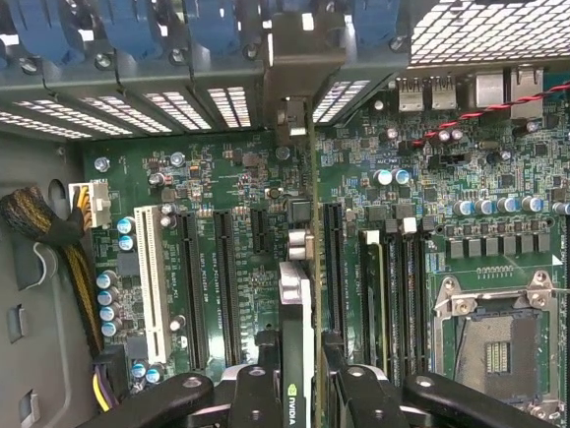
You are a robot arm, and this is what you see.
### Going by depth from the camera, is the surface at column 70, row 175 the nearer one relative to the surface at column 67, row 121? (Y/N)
N

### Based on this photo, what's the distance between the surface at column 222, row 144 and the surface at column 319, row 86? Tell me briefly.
Straight line: 9.8 cm.

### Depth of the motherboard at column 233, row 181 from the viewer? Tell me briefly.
Looks like 21.7 cm.

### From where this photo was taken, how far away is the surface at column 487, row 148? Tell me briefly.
Around 22.3 cm.

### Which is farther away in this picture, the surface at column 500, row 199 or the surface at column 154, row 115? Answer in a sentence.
It would be the surface at column 500, row 199.

